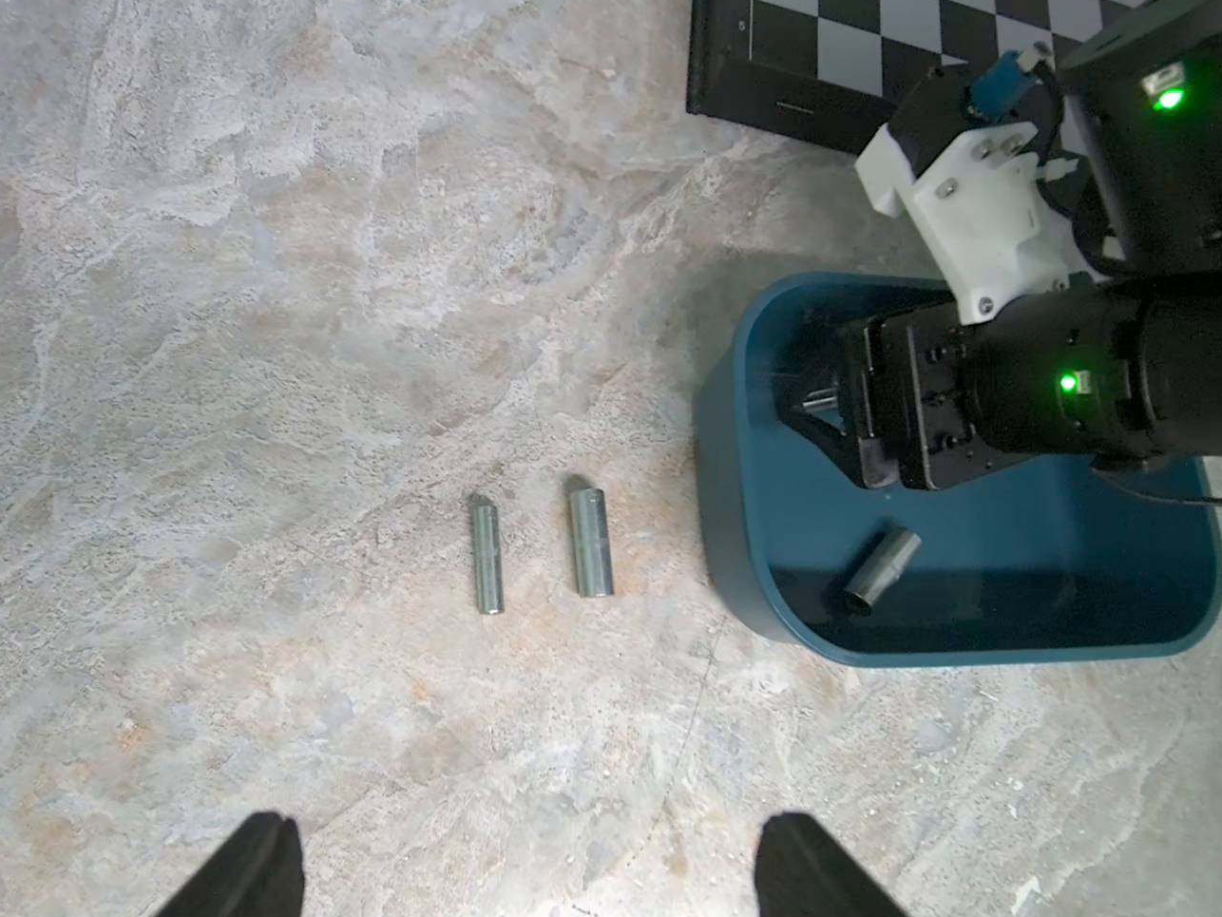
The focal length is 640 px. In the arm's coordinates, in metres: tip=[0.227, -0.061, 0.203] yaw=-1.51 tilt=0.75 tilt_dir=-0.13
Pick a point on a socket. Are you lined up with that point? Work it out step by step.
Socket: at (883, 570)
Going straight down, the gripper lands at: (451, 726)
Error right in the image ~ 0.211 m
Error up in the image ~ 0.067 m
Image right, in the arm's axes = (cos(yaw), sin(yaw)) = (cos(-1.51), sin(-1.51)) = (0.061, -0.998)
Image up, in the arm's axes = (-sin(yaw), cos(yaw)) = (0.998, 0.061)
Move = error right * image right + error up * image up = 0.211 * (0.061, -0.998) + 0.067 * (0.998, 0.061) = (0.080, -0.206) m
Target = tip + move = (0.227, -0.061) + (0.080, -0.206) = (0.307, -0.267) m
Distance to move = sqrt(0.080**2 + (-0.206)**2) = 0.221 m
Lined up (within 0.02 m)? 0.221 >= 0.02, so no
